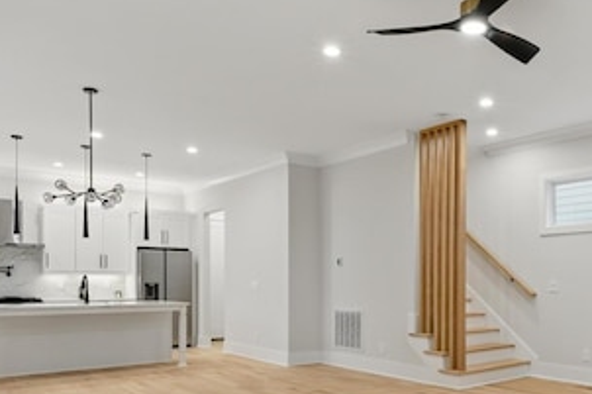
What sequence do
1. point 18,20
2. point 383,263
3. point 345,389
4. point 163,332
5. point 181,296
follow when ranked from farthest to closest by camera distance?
point 181,296 > point 163,332 > point 383,263 > point 345,389 > point 18,20

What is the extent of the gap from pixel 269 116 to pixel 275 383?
116 inches

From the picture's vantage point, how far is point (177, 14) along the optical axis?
407 centimetres

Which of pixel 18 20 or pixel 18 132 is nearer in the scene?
pixel 18 20

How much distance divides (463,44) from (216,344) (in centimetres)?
800

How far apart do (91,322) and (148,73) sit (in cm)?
396

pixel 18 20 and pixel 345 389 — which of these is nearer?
pixel 18 20

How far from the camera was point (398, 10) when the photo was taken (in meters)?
3.68

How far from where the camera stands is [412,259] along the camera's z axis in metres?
6.33

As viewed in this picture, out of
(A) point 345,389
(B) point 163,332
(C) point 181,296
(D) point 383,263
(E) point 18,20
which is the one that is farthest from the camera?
(C) point 181,296

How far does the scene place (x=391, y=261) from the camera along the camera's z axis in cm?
667

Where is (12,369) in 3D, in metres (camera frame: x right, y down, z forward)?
(-3.26, 2.12, 7.17)

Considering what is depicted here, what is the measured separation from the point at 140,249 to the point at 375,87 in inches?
248

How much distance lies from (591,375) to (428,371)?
1866mm

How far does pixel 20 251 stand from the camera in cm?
982

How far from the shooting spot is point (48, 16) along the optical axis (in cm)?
426

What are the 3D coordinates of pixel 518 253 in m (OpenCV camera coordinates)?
(2.85, 0.71, 6.50)

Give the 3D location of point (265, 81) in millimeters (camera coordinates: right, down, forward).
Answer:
(-199, -978, 5159)

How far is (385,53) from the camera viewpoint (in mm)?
4388

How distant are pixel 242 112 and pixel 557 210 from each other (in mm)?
3839

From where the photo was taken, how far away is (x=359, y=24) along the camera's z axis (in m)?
3.94

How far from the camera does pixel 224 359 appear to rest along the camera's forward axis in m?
8.34

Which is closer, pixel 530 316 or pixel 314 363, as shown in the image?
pixel 530 316
